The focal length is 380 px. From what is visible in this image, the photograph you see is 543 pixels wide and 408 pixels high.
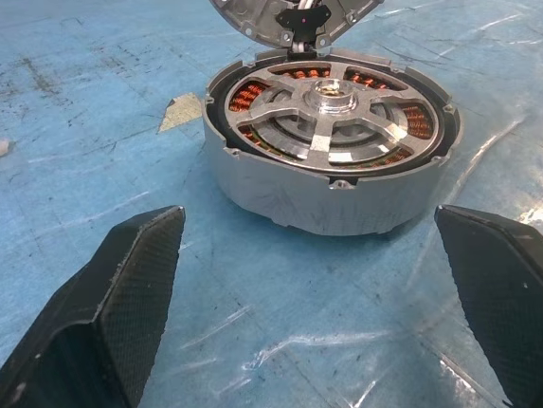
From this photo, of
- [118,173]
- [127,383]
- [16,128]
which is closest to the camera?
[127,383]

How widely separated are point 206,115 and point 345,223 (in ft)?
0.19

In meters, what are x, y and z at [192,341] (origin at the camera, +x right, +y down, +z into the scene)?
(-0.022, 0.039, 0.106)

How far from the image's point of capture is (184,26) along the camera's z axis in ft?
0.87

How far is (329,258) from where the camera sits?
0.13m

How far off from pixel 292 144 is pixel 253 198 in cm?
2.2

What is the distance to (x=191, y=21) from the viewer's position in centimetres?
27.3

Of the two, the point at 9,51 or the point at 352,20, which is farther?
the point at 9,51

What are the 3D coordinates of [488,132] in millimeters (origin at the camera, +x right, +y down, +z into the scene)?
(106, -35, 181)

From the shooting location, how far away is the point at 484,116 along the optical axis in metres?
0.19

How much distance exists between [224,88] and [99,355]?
109 millimetres

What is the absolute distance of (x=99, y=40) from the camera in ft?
0.81

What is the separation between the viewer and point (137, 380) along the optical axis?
72mm

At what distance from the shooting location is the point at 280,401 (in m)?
0.10

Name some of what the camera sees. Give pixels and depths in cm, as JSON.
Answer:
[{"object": "motor housing", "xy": [328, 192], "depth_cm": 10.9}, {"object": "spoked rotor", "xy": [326, 126], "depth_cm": 12.6}]

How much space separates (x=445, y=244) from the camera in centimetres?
10.0

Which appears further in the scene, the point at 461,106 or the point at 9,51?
the point at 9,51

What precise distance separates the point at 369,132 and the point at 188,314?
3.32 inches
